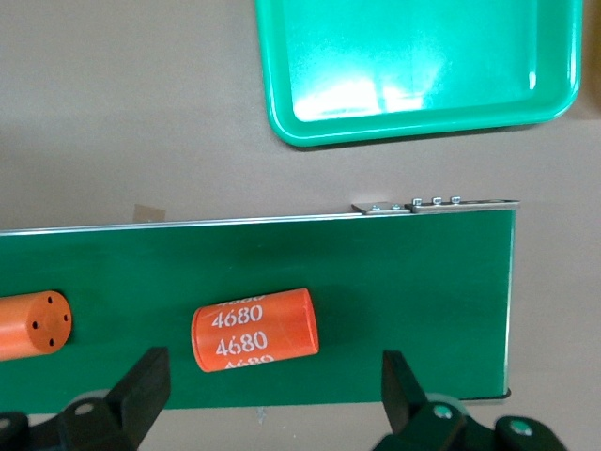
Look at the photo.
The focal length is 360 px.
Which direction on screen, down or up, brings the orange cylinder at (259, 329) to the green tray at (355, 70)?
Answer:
Up
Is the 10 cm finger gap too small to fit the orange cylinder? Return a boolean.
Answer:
False
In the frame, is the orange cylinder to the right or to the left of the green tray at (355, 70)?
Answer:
Left
